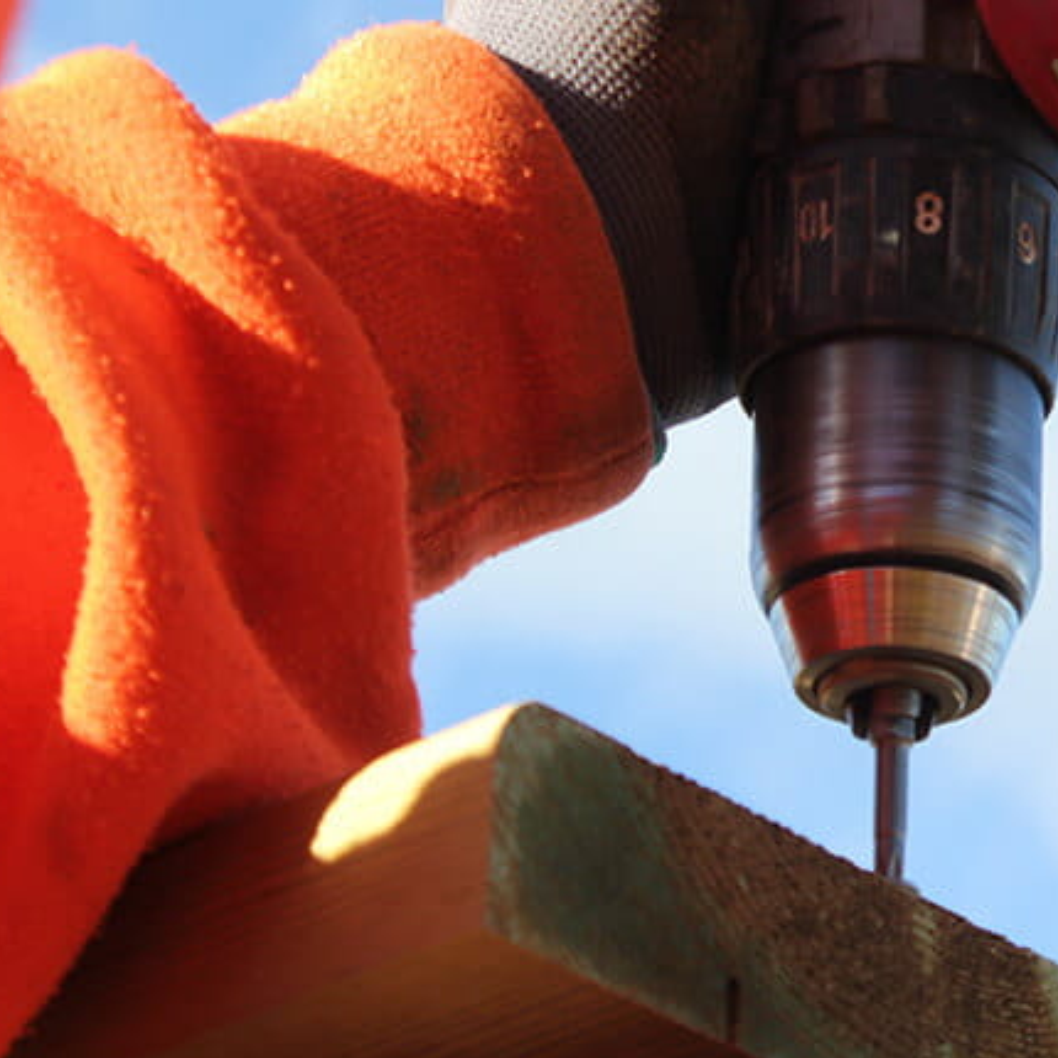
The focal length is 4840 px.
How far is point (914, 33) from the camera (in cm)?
72.8
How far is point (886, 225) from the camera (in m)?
0.71
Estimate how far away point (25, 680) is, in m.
0.52
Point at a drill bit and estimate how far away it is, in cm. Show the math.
Pixel: (891, 756)
Edges: (889, 877), (891, 685)
Size in pixels = sqrt((891 - 889)**2 + (877 - 685)**2) = 192 px
Physical size ~ 2.8 cm
Depth = focal length * physical size / size in pixels = 4840 * 2.8 / 192 = 70.6 cm
